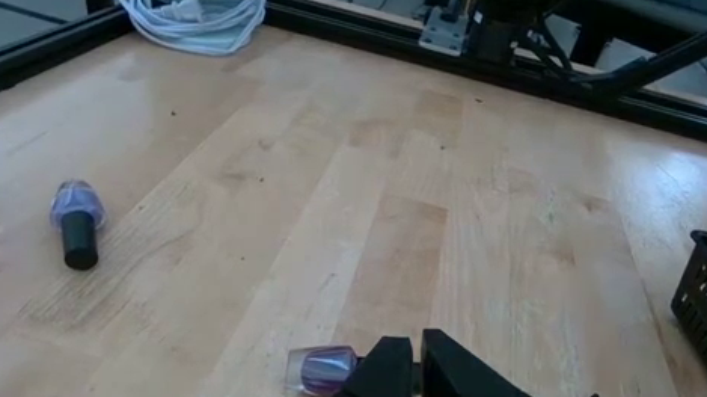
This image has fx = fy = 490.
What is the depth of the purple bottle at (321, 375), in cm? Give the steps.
Actual span ≈ 2.1 cm
Opposite edges: (321, 347), (321, 396)
Span in the image = 396 - 347 = 49 px
Depth = focal length * actual span / span in the image = 490 * 2.1 / 49 = 21.0 cm
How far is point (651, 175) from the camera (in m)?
0.47
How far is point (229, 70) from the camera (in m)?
0.47
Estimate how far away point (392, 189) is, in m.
0.37
